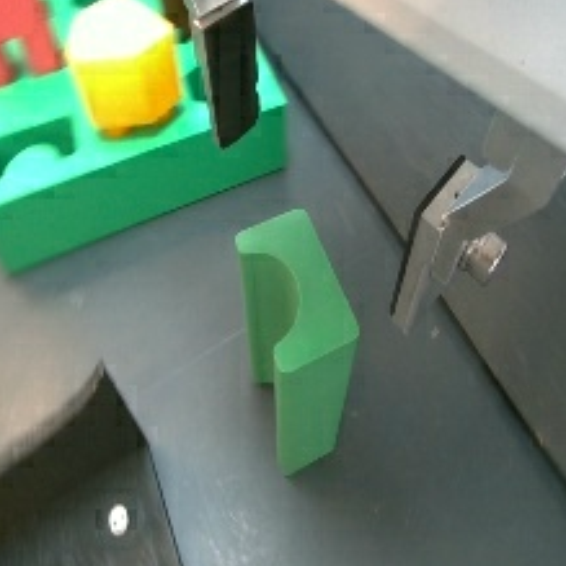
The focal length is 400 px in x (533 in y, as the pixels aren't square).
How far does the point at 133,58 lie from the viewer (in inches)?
10.11

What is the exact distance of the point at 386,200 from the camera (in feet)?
1.037

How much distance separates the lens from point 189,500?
0.230 meters

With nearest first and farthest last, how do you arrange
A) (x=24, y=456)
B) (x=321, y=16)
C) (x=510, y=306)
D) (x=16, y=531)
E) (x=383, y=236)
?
(x=24, y=456) → (x=16, y=531) → (x=510, y=306) → (x=383, y=236) → (x=321, y=16)

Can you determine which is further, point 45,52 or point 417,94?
point 45,52

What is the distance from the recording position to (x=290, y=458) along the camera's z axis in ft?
0.716

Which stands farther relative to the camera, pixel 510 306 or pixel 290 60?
pixel 290 60

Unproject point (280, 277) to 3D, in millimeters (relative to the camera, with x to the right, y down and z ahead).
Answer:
(-1, -2, 187)

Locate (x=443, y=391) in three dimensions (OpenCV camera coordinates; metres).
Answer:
(0.104, 0.053, 0.257)

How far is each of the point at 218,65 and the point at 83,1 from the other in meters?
0.357

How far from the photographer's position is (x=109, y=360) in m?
0.271

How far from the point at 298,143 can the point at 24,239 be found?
22.5 centimetres

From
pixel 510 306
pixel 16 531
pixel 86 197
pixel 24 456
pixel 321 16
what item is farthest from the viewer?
pixel 321 16

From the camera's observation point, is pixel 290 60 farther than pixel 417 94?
Yes

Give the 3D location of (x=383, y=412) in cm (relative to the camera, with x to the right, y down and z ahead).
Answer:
(6.3, 6.1, 25.2)

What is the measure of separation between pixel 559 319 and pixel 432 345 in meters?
0.075

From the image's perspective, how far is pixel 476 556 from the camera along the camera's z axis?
0.214 m

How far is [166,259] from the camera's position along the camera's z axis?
0.308 meters

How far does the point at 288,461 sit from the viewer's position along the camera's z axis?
221 millimetres

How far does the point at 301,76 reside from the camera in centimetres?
39.0

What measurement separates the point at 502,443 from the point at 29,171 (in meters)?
0.338

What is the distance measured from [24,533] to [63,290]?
127mm

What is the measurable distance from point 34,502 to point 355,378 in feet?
0.613
